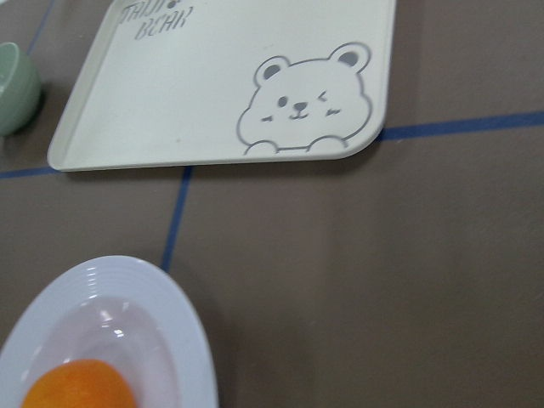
What's the z-distance of pixel x=128, y=169 from the camera in centimetres? No need to be exact.
38 cm.

Distance of pixel x=511, y=146 from the lens in centimetres? No need to be exact.
23 cm.

Range to pixel x=386, y=229 in centimetres? No need to be exact.
25 cm.

Looking at this photo, is pixel x=294, y=61 farther from the camera than pixel x=401, y=60?
Yes.

is pixel x=365, y=144 closer than 40 cm to the camera
Yes.

